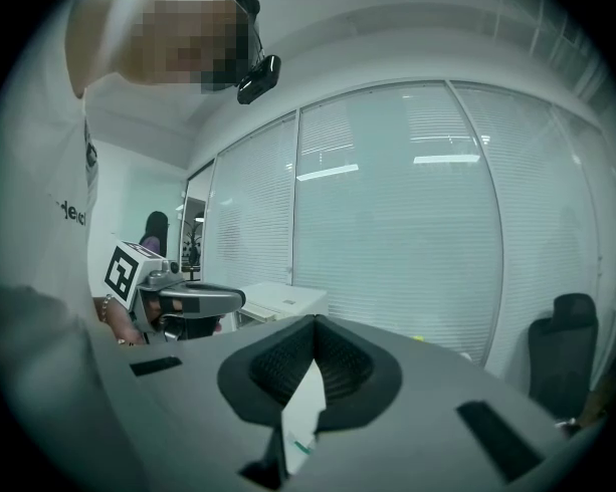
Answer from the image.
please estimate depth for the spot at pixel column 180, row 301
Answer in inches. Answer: 5.5 in
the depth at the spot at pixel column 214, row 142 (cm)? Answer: 153.7 cm
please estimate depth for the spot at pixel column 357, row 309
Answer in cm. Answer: 68.3 cm
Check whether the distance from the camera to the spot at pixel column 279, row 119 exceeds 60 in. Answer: no
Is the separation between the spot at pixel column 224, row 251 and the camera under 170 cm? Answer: yes
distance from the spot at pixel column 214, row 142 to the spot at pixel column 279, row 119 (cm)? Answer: 111.6 cm
